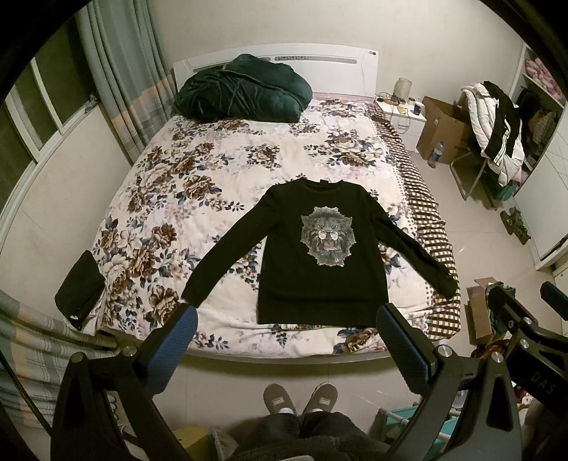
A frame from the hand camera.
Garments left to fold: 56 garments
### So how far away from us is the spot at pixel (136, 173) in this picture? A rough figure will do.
1.02 metres.

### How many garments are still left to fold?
56 garments

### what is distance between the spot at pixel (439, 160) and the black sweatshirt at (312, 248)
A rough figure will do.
1.98 metres.

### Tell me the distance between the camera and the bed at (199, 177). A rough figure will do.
0.95 metres.

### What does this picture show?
It shows a bedroom seen from above, with a long-sleeved top laid flat on a flower-patterned bed in front of a gripper.

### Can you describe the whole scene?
A dark long-sleeved top with an animal face on its front lies spread out on a bed with floral bedding, and a dark green bundle rests by the white headboard. Curtains and a window are on the left, while a chair draped with clothes and some cardboard boxes are on the right. Black gripper parts reach in from the bottom corners, and someone's feet are visible at the foot of the bed.

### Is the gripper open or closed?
The gripper is open.

